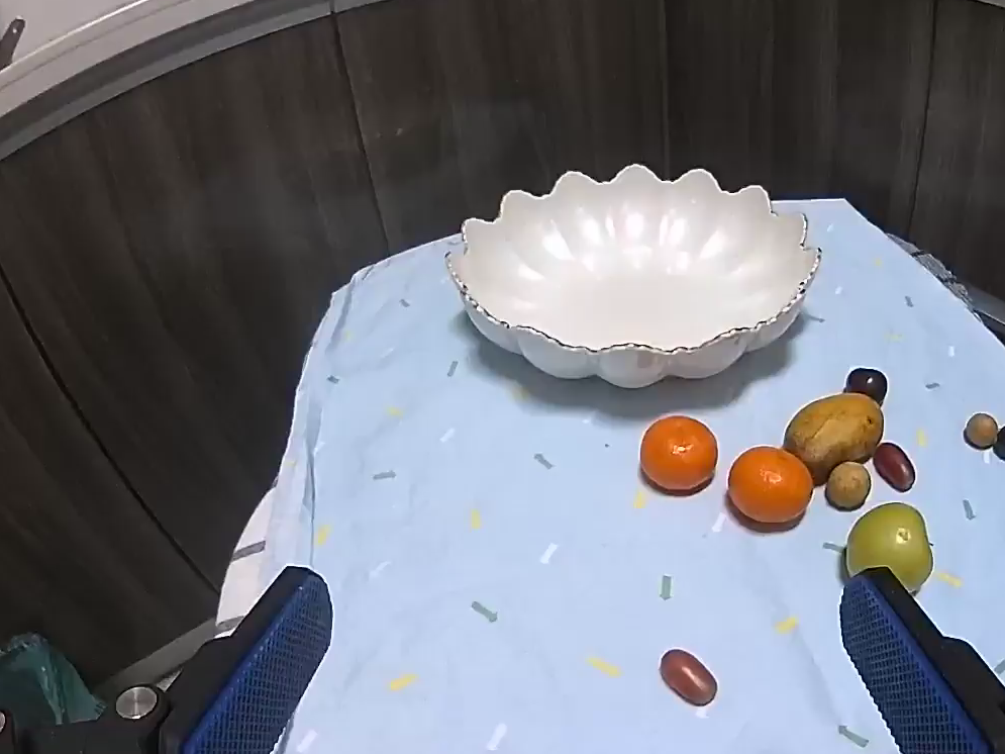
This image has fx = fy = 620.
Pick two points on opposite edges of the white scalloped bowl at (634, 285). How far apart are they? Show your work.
Actual size: about 27.2 cm
Edges: (460, 293), (819, 258)
Apparent size = sqrt((819 - 460)^2 + (293 - 258)^2) = 361 px
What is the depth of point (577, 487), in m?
0.37
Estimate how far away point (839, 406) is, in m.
0.35
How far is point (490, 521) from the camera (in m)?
0.35
